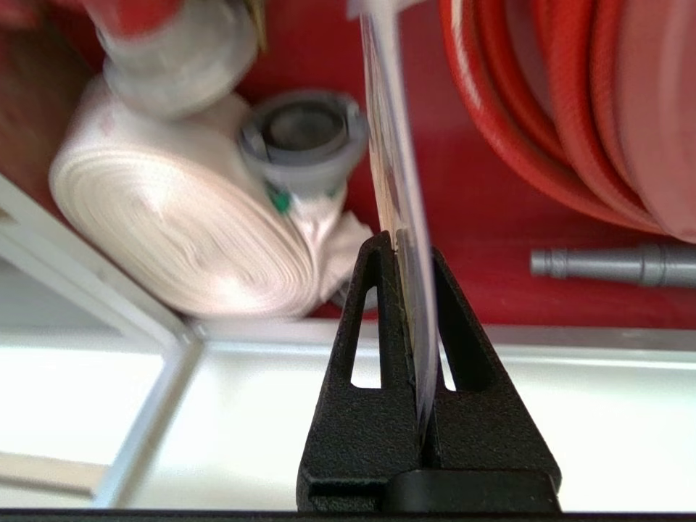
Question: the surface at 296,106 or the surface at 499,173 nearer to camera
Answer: surface at 296,106

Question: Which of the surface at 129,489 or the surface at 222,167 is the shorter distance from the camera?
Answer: surface at 222,167

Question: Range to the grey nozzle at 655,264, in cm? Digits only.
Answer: 44.3

